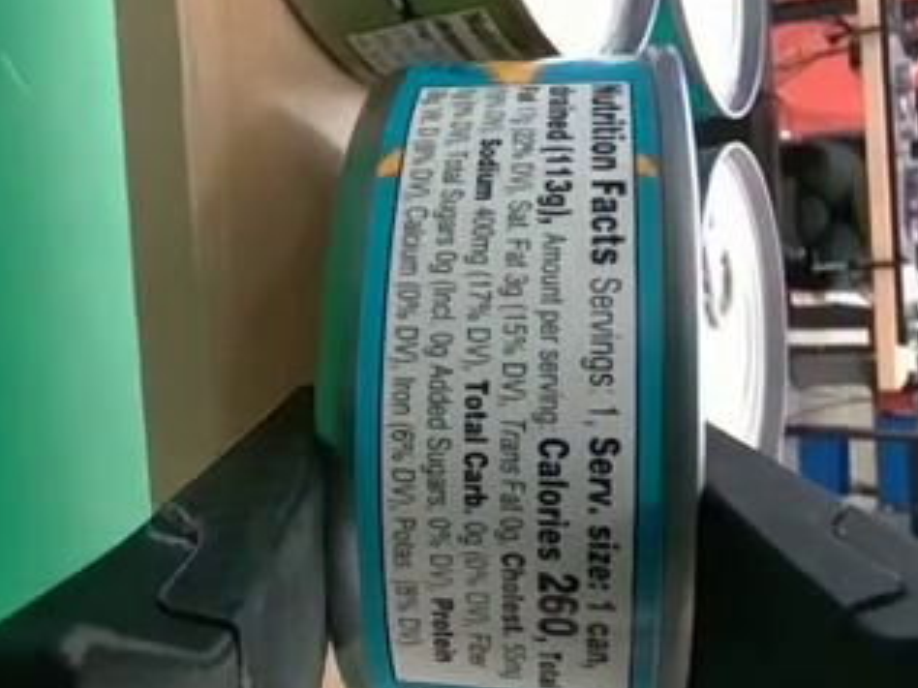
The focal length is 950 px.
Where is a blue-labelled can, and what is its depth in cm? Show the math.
Pixel: (509, 384)
Edge pixels: (315, 404), (695, 404)
Apparent size = 695 - 315 = 380 px
True size ≈ 3.3 cm
Distance from the camera = focal length × true size / apparent size = 950 × 3.3 / 380 = 8.2 cm
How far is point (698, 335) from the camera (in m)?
0.08
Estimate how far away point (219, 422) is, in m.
0.12
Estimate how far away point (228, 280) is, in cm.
11.9
